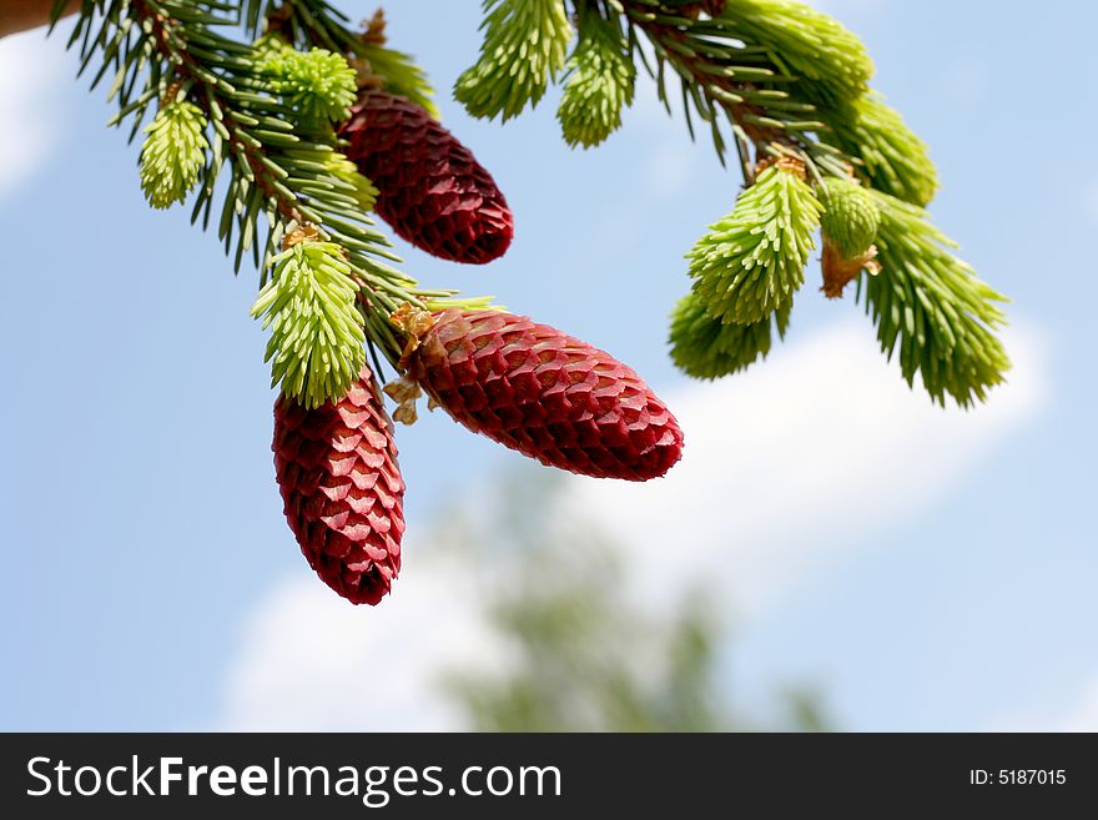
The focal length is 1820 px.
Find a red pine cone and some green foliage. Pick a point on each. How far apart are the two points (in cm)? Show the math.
Red pine cone: pixel (545, 396), depth: about 30.9 cm
Green foliage: pixel (932, 307), depth: about 36.2 cm
Gap across the image: about 7.9 cm
Depth gap = 36.2 - 30.9 = 5.3 cm
Distance = sqrt(gap across the image^2 + depth gap^2) = sqrt(7.9^2 + 5.3^2) = 9.5 cm
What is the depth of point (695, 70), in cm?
37.1
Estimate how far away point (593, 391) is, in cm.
30.7
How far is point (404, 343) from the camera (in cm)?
33.5
